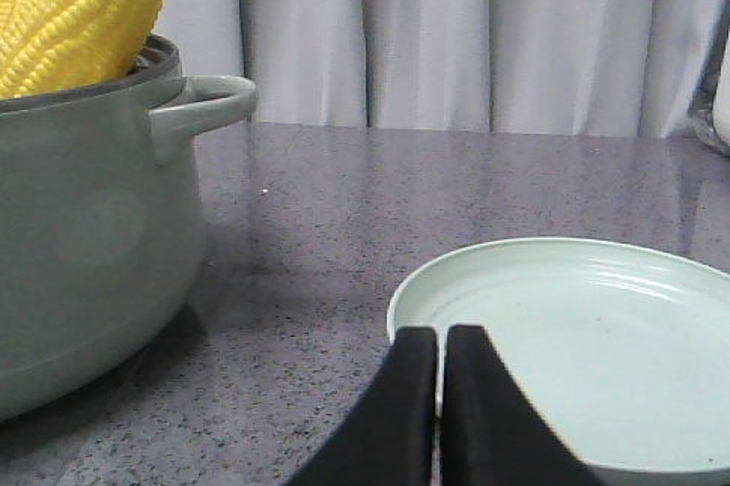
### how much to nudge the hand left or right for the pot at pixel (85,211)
13.3 cm to the left

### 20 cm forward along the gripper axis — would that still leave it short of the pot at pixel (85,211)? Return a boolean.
False

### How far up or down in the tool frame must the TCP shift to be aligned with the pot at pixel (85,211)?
3.5 cm down

